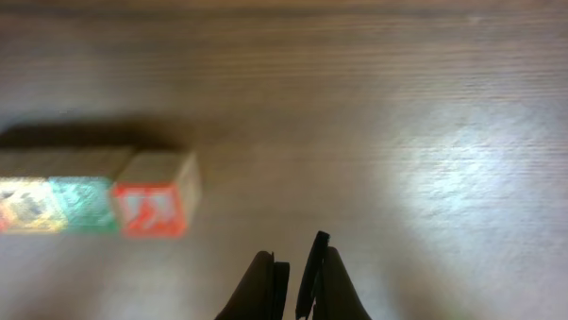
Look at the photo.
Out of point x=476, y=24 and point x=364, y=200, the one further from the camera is point x=364, y=200.
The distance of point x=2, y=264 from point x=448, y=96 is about 31.0 cm.
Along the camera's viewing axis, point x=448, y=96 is 14.8 cm out.
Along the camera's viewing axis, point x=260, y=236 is 19.8 cm out.
